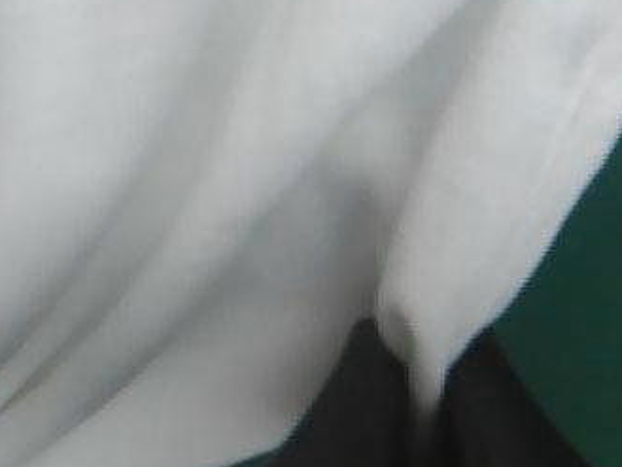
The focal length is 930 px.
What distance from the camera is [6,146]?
0.404 ft

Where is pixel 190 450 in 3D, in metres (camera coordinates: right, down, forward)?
(-0.017, 0.031, 0.141)

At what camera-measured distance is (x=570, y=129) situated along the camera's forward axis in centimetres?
10.9

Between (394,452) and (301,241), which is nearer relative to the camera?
(394,452)

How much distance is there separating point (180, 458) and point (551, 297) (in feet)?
0.192

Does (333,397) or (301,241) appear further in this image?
(301,241)

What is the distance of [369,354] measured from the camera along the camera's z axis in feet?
0.354

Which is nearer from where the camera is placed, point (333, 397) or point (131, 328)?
point (333, 397)

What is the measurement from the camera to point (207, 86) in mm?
119

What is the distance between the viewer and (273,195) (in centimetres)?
12.1

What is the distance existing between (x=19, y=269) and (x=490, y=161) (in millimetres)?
65

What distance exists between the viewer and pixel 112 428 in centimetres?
14.2

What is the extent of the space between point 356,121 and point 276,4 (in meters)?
0.018

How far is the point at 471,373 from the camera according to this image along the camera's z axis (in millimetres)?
102

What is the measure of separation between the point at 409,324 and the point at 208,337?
3.2cm

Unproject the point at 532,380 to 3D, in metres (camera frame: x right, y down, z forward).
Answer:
(0.032, 0.021, 0.134)

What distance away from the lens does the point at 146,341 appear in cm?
13.3

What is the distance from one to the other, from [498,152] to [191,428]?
0.203 feet

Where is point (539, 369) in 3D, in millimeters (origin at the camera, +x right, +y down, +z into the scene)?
(32, 19, 133)

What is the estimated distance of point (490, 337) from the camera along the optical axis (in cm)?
11.2

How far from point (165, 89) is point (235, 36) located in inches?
0.45
